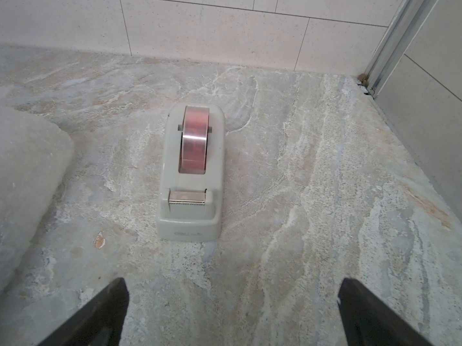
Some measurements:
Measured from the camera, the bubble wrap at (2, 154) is 0.154 metres away.
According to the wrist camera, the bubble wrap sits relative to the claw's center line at 0.023 metres up.
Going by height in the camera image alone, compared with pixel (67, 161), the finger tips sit lower.
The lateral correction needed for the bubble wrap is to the left.
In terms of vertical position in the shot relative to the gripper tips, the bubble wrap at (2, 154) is further up.
